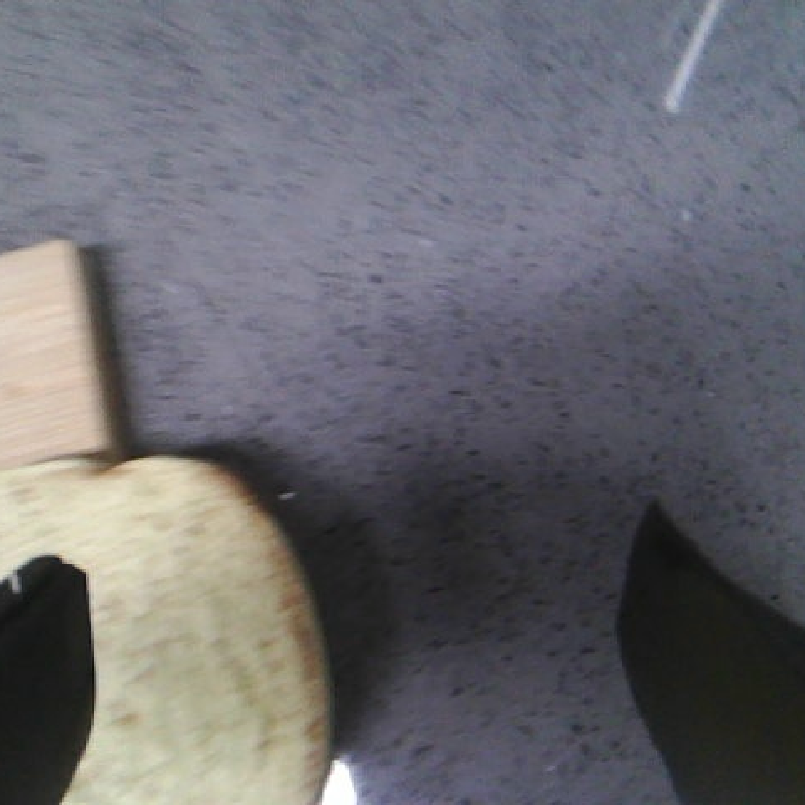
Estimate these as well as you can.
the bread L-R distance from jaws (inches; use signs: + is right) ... -1.3
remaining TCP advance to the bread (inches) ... 2.3
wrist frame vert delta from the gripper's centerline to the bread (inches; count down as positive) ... +2.8
